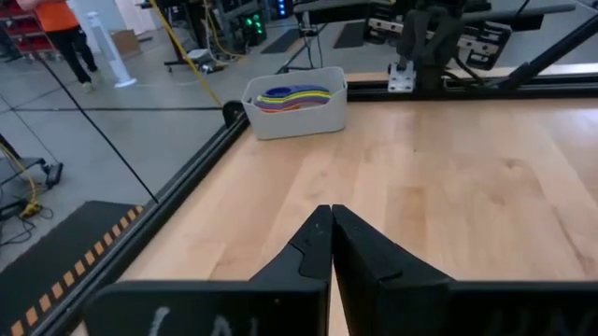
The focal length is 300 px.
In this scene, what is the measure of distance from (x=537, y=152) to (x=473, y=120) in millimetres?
120

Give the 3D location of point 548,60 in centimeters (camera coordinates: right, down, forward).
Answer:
(42.8, -19.2, 51.8)

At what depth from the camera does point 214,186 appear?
19.17 inches

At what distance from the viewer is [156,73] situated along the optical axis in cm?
429.9

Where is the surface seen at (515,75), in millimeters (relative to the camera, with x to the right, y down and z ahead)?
(393, -176, 550)

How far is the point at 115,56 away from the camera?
3871mm

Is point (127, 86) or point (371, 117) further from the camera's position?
point (127, 86)

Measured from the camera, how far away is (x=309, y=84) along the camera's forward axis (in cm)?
63.2

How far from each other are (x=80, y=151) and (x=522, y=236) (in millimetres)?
3140

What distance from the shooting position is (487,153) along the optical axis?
1.480ft

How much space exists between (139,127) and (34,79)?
3.63 metres

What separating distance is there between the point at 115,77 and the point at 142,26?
4.421ft

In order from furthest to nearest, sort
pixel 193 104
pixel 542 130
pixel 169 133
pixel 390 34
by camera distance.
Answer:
1. pixel 193 104
2. pixel 169 133
3. pixel 542 130
4. pixel 390 34

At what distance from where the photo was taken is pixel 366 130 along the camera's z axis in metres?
0.56

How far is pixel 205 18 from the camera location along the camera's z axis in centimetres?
418.4

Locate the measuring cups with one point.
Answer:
(294, 96)

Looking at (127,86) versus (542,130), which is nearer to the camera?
(542,130)

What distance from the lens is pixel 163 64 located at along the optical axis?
4599mm
